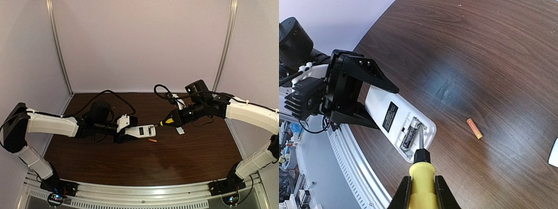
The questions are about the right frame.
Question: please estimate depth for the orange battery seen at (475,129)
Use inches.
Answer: 10.2 in.

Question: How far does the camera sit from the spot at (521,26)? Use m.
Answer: 0.265 m.

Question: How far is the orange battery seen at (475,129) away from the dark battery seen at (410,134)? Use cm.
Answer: 15.2 cm.

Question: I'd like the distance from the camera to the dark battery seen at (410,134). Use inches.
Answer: 6.2 in.

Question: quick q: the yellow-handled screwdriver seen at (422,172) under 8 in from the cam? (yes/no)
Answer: Yes.

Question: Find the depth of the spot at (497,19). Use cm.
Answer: 30.2 cm.

